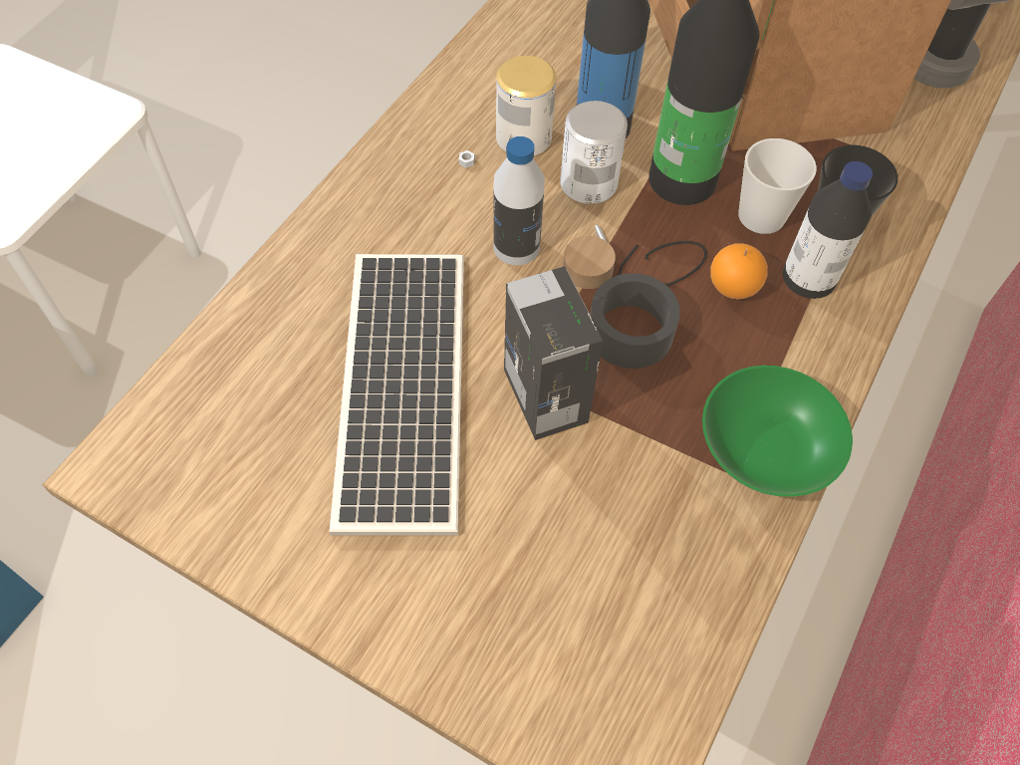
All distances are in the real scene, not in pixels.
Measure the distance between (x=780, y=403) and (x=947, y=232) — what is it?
162.3 cm

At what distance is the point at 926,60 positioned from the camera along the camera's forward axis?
1.328 meters

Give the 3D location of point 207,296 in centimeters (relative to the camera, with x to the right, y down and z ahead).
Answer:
(-71.3, -20.3, 227.3)

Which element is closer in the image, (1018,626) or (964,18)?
(1018,626)

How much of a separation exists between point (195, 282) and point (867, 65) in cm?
162.9

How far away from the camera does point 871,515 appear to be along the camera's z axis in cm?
201.3

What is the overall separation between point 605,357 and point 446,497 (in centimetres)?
25.1

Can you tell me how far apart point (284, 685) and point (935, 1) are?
5.020 feet

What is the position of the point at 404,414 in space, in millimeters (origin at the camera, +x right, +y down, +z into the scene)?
(-114, 35, 1042)

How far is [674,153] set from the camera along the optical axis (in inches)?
45.76

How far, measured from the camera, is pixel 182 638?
185.1 cm

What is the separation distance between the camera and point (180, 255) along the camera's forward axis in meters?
2.335

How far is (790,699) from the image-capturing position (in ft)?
5.949

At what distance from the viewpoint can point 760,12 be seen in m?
1.100

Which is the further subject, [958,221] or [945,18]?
[958,221]

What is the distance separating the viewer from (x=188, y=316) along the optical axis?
2242 mm

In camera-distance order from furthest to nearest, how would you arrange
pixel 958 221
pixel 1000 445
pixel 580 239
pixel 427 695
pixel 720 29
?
pixel 958 221 → pixel 1000 445 → pixel 580 239 → pixel 720 29 → pixel 427 695
